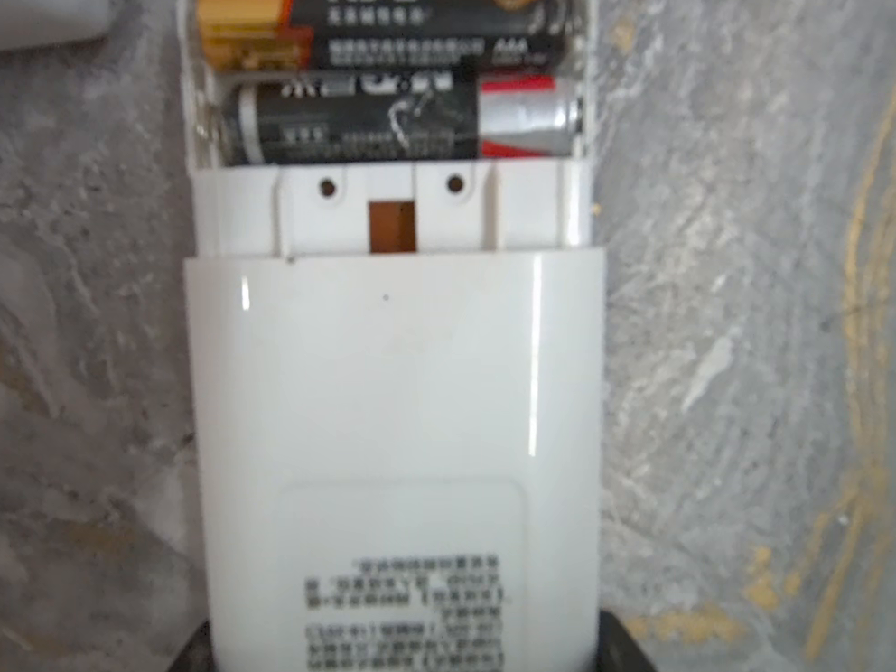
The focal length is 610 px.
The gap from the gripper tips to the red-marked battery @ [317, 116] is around 76 mm.
